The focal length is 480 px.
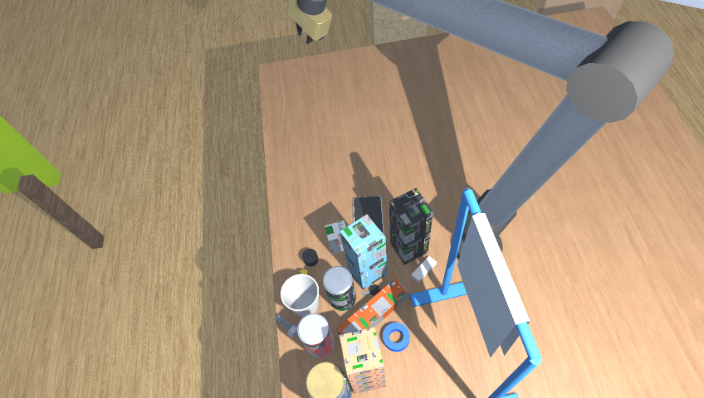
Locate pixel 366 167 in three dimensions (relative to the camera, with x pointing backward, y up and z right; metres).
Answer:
(-1.353, 0.090, 0.041)

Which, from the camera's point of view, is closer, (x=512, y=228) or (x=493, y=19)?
(x=493, y=19)

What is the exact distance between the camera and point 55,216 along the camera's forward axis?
2.062m

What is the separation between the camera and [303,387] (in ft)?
3.469

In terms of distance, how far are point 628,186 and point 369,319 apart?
0.770 m

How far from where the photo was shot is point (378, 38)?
2798 millimetres

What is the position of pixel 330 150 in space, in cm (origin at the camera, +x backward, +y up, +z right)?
(-139.4, 14.1, -6.2)

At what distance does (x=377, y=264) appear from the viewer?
1.096m

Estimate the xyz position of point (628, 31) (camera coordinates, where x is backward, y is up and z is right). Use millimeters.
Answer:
(-577, 201, 333)

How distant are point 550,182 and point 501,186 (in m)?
0.461

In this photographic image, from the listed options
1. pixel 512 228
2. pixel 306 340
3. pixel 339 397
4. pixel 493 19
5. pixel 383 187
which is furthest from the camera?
pixel 383 187

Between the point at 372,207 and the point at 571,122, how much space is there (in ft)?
2.207

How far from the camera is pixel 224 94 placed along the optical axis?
2.813 metres

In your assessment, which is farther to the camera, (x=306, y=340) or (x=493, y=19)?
(x=306, y=340)

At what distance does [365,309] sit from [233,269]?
1.267 m

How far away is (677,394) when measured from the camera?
992 millimetres

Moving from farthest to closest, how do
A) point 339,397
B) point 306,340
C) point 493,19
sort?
point 306,340 > point 339,397 > point 493,19

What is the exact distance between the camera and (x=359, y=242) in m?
1.003

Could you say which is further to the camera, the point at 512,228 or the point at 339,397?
the point at 512,228

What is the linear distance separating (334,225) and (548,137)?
2.176ft

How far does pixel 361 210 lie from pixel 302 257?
20.4 cm

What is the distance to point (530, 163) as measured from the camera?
781 millimetres

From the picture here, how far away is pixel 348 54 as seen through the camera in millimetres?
1598
